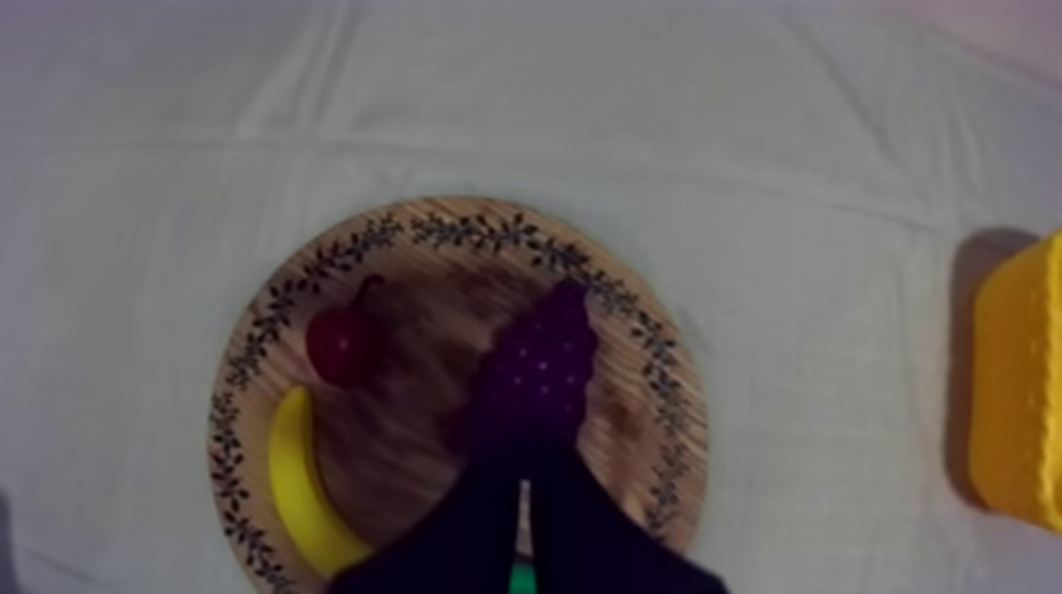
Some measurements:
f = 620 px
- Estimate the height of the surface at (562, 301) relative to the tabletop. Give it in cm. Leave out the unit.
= 3.4
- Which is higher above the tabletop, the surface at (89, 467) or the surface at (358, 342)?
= surface at (358, 342)
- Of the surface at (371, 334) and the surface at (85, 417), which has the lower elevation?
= surface at (85, 417)
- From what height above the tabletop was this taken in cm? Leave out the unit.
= 36.6
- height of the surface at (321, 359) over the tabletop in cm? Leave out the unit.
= 3.8
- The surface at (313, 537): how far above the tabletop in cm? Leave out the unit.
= 3.0
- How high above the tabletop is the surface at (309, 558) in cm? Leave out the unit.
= 2.7
